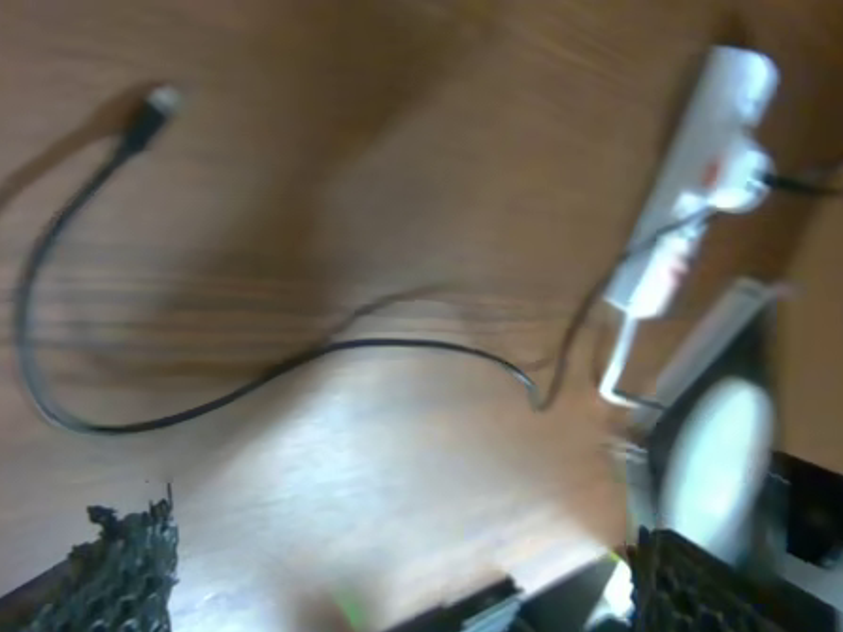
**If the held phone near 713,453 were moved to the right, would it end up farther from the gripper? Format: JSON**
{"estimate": true}

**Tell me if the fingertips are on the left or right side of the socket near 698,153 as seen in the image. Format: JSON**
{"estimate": "left"}

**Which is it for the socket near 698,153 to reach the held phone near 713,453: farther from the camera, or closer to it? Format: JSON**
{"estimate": "closer"}

